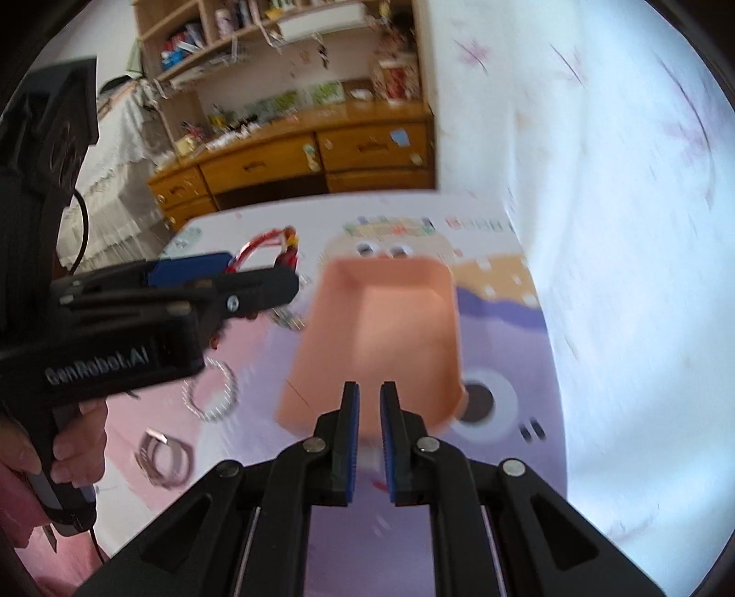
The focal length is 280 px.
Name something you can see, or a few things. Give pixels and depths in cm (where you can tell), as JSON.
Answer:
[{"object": "silver bracelet", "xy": [212, 391]}, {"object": "tray", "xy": [394, 321], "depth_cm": 28.0}, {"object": "red bracelet", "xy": [257, 243]}]

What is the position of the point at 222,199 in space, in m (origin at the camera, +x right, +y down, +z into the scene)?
(-0.590, -0.476, 0.954)

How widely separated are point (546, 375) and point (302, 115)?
1117 mm

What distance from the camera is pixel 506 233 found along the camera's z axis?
351 mm

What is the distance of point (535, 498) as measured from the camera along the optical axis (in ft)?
0.161

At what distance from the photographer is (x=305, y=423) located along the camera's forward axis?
209 millimetres

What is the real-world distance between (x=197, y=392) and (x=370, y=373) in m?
0.192

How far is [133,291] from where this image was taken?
7.1 cm

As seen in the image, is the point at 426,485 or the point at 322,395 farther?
the point at 322,395

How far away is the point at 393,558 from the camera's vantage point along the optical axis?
150mm

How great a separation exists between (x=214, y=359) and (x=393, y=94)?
959mm

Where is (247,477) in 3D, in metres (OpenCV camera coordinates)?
(-0.033, 0.044, 0.063)

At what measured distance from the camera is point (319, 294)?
26.5 centimetres

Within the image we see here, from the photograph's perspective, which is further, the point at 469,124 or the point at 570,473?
the point at 469,124

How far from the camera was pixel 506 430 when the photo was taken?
0.199 m

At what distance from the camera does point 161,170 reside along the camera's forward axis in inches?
33.41

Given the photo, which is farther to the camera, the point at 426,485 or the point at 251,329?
the point at 251,329

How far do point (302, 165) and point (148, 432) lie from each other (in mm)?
848
